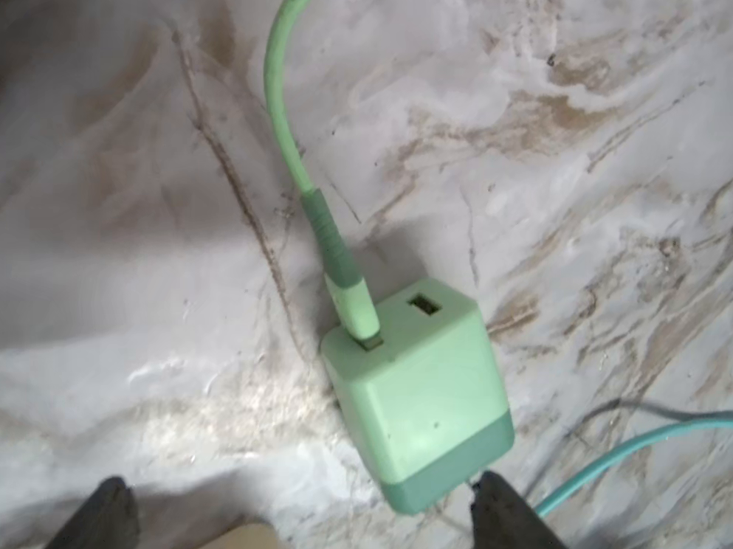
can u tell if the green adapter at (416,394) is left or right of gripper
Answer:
It's right for the green adapter at (416,394).
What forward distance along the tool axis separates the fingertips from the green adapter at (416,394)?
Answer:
0.032 meters from the fingertips.
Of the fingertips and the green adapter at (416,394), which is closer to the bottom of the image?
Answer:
The fingertips are closer to the bottom edge than the green adapter at (416,394).
